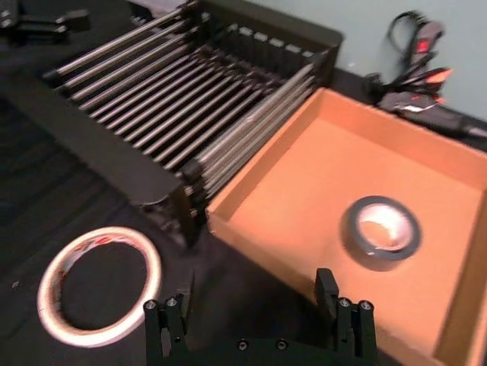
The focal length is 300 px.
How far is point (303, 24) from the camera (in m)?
0.33
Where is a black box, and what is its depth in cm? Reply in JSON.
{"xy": [115, 152], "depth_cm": 21.3}
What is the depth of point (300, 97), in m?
0.31
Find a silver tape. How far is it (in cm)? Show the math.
Pixel: (351, 229)
Endpoints: (362, 198), (397, 262)
Size in the image = √((397 − 362)² + (262 − 198)²) = 73 px
Actual size ≈ 5.8 cm
Depth = focal length × actual size / size in the image = 300 × 5.8 / 73 = 23.8 cm
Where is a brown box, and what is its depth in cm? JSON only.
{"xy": [304, 191], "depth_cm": 29.9}
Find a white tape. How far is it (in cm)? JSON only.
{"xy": [151, 275], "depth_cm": 23.8}
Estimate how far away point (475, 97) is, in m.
0.35
